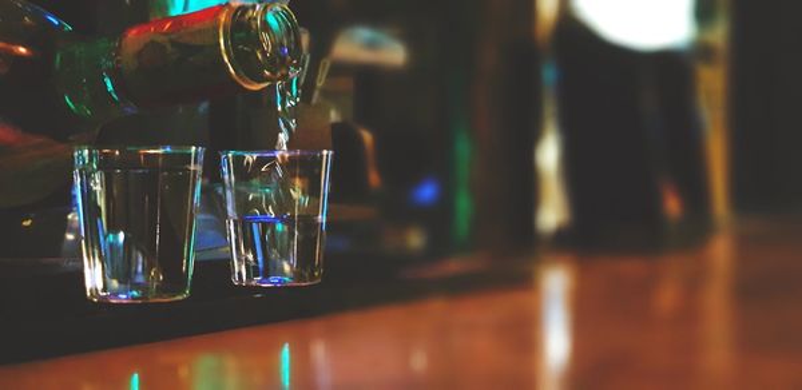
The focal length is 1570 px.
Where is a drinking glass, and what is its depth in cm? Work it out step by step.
Position in the image: (138, 221)
Opposite edges: (134, 302), (139, 147)
Span in the image = sqrt((139 - 134)**2 + (302 - 147)**2) = 155 px
Physical span ~ 6.0 cm
Distance = focal length * physical span / span in the image = 1570 * 6.0 / 155 = 60.8 cm
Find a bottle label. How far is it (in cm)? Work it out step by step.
Position in the image: (175, 59)
Opposite edges: (123, 76), (219, 46)
Span in the image = sqrt((219 - 123)**2 + (76 - 46)**2) = 101 px
Physical span ~ 3.6 cm
Distance = focal length * physical span / span in the image = 1570 * 3.6 / 101 = 56.0 cm
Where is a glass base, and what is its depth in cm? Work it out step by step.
Position in the image: (137, 298)
Opposite edges: (88, 298), (189, 295)
Span in the image = sqrt((189 - 88)**2 + (298 - 295)**2) = 101 px
Physical span ~ 3.9 cm
Distance = focal length * physical span / span in the image = 1570 * 3.9 / 101 = 60.6 cm
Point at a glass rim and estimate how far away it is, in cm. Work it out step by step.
Position in the image: (141, 148)
Opposite edges: (72, 148), (205, 150)
Span in the image = sqrt((205 - 72)**2 + (150 - 148)**2) = 133 px
Physical span ~ 5.1 cm
Distance = focal length * physical span / span in the image = 1570 * 5.1 / 133 = 60.2 cm
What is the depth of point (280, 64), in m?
0.544
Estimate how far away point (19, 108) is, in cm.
63.1
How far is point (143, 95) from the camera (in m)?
0.580
